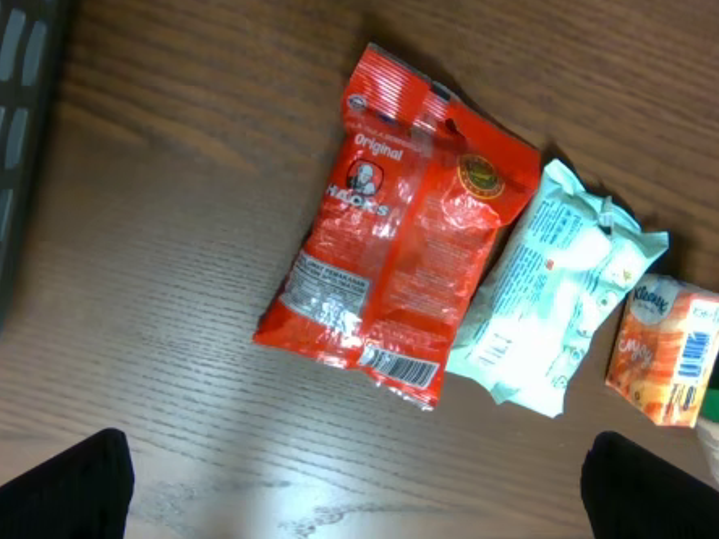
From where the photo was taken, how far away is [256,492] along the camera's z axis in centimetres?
32.8

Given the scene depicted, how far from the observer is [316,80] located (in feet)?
0.913

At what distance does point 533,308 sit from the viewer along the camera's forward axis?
287 mm

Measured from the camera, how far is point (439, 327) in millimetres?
279

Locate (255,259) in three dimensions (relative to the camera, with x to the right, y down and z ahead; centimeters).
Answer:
(-5.9, -0.5, 29.6)

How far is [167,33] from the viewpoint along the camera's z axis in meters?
0.267

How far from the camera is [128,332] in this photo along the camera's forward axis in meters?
0.299

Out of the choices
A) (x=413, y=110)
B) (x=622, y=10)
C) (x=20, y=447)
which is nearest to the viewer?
(x=413, y=110)

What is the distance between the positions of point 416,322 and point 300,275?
6.6 centimetres

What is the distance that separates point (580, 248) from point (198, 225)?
208 millimetres

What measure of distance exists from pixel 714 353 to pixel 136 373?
0.319 m

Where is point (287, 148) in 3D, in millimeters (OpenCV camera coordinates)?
(-39, -65, 284)

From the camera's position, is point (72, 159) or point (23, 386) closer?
point (72, 159)

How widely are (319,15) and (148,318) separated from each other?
0.190m

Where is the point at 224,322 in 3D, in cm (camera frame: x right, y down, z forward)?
(-7.8, 3.1, 30.2)

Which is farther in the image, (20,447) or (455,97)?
(20,447)

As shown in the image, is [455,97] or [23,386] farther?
[23,386]

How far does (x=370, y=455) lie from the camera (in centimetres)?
32.9

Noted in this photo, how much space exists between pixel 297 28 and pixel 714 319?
264 millimetres

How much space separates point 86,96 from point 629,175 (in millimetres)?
301

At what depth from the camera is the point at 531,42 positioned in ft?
0.931

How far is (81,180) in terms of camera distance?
0.914ft

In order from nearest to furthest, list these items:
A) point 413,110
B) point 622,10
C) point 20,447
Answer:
point 413,110 < point 622,10 < point 20,447
